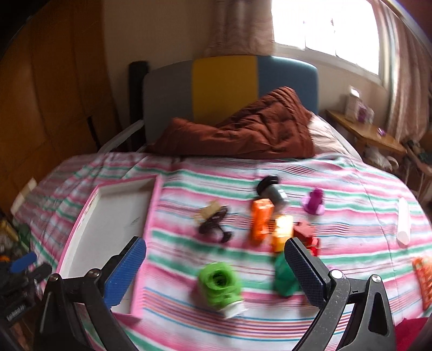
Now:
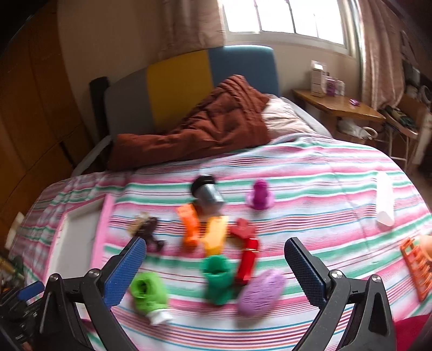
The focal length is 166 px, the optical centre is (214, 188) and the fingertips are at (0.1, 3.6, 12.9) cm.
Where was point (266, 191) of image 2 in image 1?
[321, 199]
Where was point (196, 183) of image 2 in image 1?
[265, 182]
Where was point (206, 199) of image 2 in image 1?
[273, 198]
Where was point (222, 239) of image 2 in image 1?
[290, 236]
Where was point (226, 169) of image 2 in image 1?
[281, 174]
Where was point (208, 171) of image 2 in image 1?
[266, 172]
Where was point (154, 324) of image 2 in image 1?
[226, 318]
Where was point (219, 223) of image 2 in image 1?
[287, 221]
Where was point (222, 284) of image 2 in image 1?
[290, 277]
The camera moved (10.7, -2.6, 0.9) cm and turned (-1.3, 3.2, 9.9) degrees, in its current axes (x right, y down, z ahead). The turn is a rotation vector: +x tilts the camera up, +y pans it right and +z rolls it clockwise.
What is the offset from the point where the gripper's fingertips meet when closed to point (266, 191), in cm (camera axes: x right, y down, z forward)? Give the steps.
Match in image 1: (321, 199)
Lens distortion: too large to triangulate
Depth ≈ 28.3 cm
Right of the camera ≈ 9.1 cm
Down from the camera ≈ 0.5 cm
Offset = (right, down, depth) - fingertips = (9.1, 0.5, 28.3) - (0.1, 3.6, 12.9) = (9.0, -3.1, 15.4) cm
Between the fingers? no
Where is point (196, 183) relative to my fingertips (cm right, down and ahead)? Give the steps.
Match in image 1: (265, 182)
Lens distortion: small
With the camera's turn undone = (265, 182) rotated by (1.3, -3.2, -9.9) degrees = (253, 171)
Parallax in x = 253 - 196 = 57 px
Pixels from centre = 253 - 214 = 39 px
Depth = (focal length × move right - pixels from centre × move ahead) / parallax = (166 × 10.7 - 39 × 0.9) / 57 = (1776.2 - 35.1) / 57 = 1741.1 / 57 = 30.5 cm
Right of the camera = (x - centre x) × depth / focal length = (196 - 214) × 30.5 / 166 = -3.3 cm
Down from the camera = (y - centre y) × depth / focal length = (183 - 188) × 30.5 / 166 = -0.9 cm
Offset = (right, down, depth) - fingertips = (-3.3, -0.9, 30.5) - (0.1, 3.6, 12.9) = (-3.4, -4.5, 17.6) cm
Between the fingers? no
